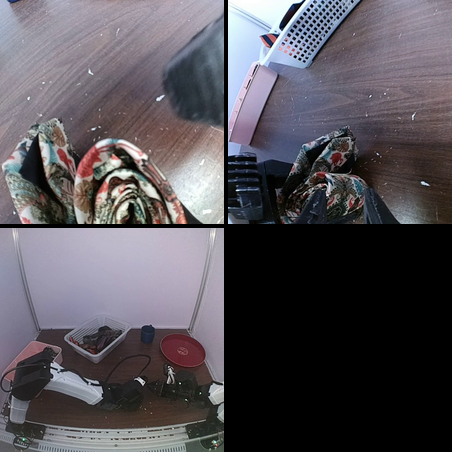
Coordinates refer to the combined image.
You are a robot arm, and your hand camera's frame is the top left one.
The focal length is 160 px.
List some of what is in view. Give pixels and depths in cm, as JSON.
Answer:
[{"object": "roll", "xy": [122, 186], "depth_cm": 7.4}]

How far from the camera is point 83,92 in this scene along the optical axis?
138mm

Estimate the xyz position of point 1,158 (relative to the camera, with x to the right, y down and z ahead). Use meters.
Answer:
(-0.106, 0.043, 0.120)

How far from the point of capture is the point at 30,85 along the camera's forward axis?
0.147m

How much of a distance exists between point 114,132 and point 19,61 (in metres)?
0.146

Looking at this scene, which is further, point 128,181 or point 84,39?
point 84,39

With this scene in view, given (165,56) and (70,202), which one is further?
(165,56)

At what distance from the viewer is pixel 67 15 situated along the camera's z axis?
191 millimetres

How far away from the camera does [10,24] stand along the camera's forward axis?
205mm

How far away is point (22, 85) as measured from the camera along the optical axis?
5.86 inches

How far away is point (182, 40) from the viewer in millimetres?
155

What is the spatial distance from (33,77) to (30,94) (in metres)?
0.020

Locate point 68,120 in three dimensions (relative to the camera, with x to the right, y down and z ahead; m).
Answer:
(-0.037, 0.007, 0.129)

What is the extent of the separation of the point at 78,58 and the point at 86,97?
48 millimetres

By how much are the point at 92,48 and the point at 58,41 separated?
1.84 inches

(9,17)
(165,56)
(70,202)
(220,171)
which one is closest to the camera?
(70,202)

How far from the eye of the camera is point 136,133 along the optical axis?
0.394 ft

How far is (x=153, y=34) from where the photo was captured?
0.161m
